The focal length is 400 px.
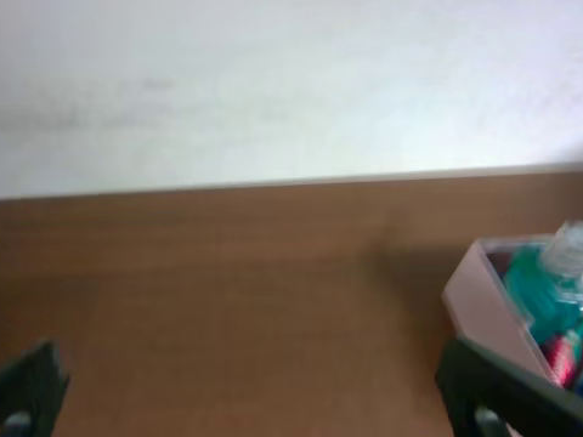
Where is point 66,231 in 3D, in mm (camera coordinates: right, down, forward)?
(-314, 18, 522)

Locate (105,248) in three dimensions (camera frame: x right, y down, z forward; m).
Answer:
(-0.249, 0.040, 0.506)

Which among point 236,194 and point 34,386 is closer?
point 34,386

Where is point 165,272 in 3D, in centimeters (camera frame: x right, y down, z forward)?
(-15.9, 6.8, 48.6)

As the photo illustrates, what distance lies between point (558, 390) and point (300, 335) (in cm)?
38.4

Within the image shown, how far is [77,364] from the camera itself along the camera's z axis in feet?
1.284

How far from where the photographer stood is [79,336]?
0.414 m

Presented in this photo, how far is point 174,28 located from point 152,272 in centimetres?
29.3

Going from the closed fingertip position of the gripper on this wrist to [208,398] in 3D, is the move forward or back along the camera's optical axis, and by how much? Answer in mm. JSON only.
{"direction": "forward", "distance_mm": 286}

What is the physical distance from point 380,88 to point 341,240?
210mm

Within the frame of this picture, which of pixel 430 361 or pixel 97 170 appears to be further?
pixel 97 170

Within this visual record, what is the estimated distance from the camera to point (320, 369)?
1.354 ft

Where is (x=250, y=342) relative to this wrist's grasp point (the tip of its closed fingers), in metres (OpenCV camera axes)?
(-0.035, 0.102, 0.333)

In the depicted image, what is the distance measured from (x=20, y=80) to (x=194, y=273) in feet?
1.045

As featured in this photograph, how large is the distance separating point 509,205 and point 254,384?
465 millimetres

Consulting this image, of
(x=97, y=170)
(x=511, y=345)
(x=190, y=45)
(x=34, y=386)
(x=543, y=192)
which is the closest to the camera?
(x=34, y=386)

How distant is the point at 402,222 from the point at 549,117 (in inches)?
10.63

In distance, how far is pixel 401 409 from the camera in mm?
392

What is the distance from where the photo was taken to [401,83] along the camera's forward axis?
21.06 inches

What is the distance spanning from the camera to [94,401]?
0.368 m

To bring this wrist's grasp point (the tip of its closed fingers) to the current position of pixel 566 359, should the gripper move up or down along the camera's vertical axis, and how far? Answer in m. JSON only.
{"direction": "down", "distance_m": 0.087}

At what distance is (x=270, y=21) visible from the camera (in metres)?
0.454

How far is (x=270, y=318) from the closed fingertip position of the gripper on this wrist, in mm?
366

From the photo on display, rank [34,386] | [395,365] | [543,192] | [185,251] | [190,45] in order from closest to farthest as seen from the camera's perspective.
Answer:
[34,386] → [395,365] → [190,45] → [185,251] → [543,192]

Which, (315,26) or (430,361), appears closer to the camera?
(430,361)

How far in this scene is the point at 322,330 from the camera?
17.53 inches

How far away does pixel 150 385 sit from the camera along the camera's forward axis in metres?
0.384
